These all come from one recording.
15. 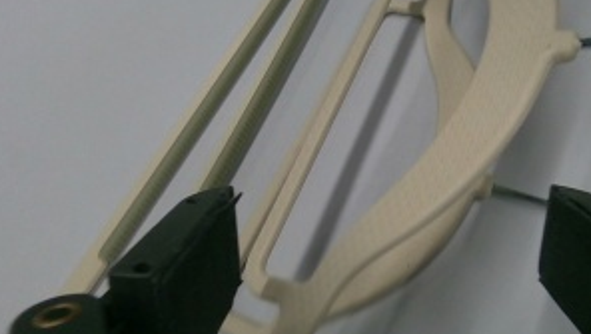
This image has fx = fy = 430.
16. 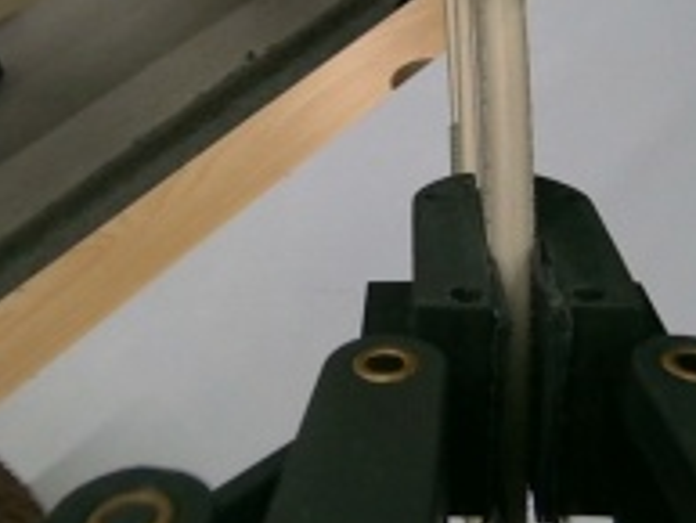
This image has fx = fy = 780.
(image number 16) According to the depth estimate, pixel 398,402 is 6.8 cm from the camera.
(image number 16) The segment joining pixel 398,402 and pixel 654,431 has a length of 2.2 cm.
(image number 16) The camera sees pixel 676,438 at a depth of 6.2 cm.
